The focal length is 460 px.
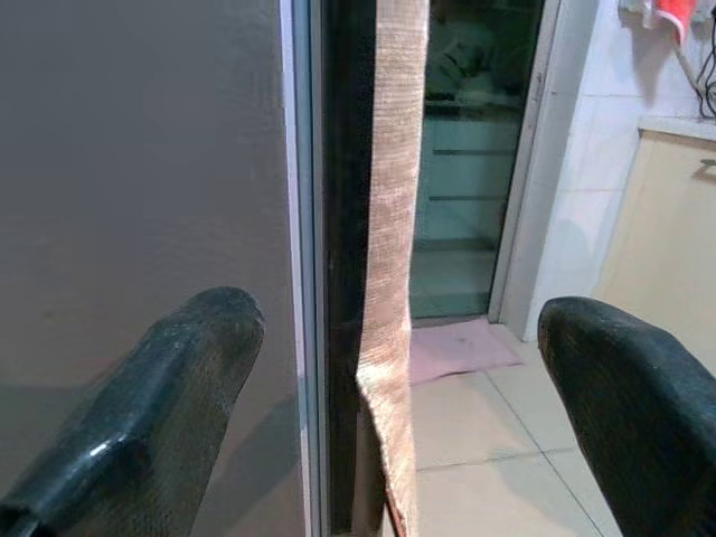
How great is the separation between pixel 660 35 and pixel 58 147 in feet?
4.593

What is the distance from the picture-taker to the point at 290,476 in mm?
187

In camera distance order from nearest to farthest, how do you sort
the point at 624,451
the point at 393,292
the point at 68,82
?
the point at 624,451 < the point at 68,82 < the point at 393,292

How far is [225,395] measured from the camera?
8.2 cm

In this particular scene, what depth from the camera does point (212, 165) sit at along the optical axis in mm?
119

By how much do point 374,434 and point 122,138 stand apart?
13.1 centimetres

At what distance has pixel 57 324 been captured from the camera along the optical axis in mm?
133

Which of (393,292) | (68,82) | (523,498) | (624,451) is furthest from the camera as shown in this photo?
(523,498)

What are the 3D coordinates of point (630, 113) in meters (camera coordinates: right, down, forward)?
(0.716, -0.422, 1.197)

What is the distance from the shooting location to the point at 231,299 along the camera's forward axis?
0.092m

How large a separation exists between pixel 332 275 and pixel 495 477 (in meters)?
1.036

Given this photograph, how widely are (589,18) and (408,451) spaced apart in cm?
123.9

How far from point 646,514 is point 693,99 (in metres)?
1.486

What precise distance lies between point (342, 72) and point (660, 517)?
4.34 inches

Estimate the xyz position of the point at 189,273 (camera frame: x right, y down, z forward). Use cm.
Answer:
(-5.0, 0.0, 13.3)

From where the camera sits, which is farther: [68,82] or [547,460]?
[547,460]

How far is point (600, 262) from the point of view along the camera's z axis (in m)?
1.394

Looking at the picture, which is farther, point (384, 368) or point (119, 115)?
point (384, 368)

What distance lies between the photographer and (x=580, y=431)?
0.272 ft

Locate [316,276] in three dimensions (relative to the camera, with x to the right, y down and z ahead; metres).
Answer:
(-0.014, 0.002, 0.143)

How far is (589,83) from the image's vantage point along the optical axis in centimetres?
114.6

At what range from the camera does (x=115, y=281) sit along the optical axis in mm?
129

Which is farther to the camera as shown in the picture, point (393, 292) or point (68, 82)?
point (393, 292)
